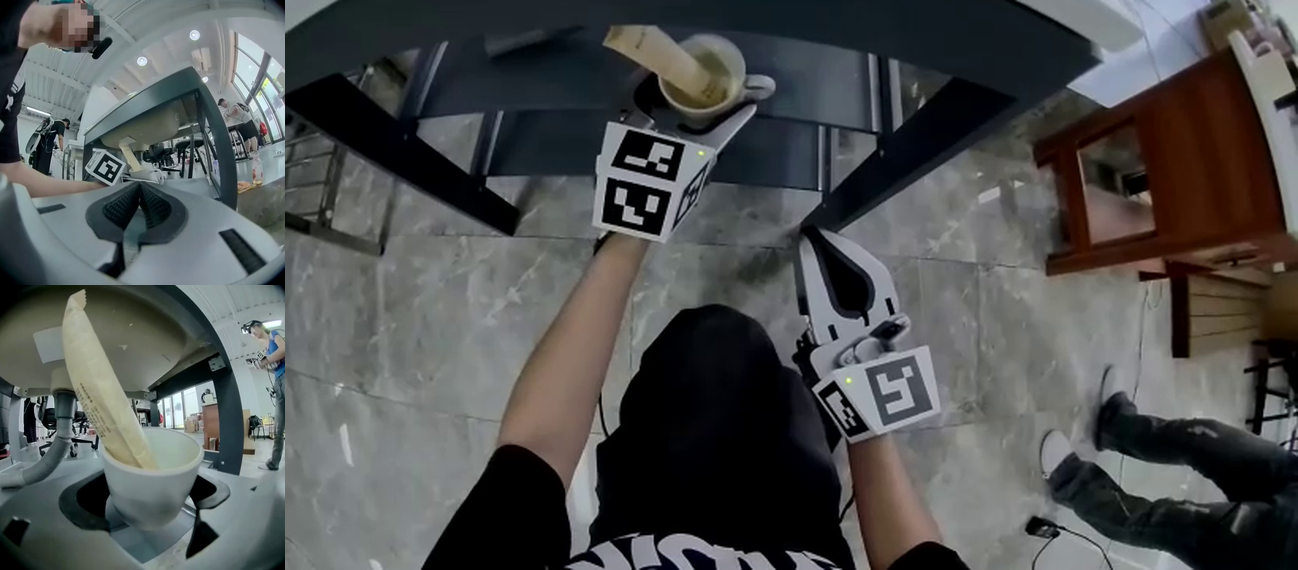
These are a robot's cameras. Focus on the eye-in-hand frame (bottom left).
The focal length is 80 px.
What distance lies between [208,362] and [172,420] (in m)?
5.02

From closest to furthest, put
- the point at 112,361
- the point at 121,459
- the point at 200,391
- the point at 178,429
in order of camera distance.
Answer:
the point at 121,459 → the point at 112,361 → the point at 200,391 → the point at 178,429

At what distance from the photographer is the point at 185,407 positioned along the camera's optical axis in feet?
13.59

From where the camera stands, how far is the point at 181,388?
0.28 meters

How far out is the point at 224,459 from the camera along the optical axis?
0.16m

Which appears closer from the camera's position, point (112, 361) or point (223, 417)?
point (112, 361)

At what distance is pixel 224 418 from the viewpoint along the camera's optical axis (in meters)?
0.16

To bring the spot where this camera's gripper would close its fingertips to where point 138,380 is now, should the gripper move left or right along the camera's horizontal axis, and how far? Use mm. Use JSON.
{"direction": "left", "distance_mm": 28}

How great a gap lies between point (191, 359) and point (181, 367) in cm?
5.0

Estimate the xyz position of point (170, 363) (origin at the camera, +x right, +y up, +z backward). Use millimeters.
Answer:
(60, 140, -149)

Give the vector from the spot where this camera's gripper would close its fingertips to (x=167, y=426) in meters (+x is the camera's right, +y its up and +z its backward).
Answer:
(1.597, 0.107, -5.220)

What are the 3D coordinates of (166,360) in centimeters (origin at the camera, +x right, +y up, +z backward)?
(4.7, 13.7, -13.9)

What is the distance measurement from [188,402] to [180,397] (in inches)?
25.00

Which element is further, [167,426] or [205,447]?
[167,426]

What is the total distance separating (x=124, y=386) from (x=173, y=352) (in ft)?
0.49

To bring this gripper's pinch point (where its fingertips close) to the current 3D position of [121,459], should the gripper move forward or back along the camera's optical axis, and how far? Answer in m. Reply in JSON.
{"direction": "back", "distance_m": 0.041}

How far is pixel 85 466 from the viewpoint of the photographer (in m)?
0.21

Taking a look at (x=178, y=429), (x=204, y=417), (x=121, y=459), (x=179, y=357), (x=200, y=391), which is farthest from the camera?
(x=178, y=429)

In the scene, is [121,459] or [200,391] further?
[200,391]

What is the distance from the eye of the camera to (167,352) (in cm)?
12.3

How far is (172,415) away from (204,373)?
197.39 inches

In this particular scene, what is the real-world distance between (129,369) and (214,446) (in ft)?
5.22

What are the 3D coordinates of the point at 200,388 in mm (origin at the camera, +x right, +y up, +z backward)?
(2512, 1708, -2985)

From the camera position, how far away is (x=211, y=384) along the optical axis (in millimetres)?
2554

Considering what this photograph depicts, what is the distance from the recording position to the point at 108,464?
6.7 cm

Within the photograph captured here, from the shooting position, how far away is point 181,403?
4277 mm

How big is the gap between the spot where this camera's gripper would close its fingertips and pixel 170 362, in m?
0.20
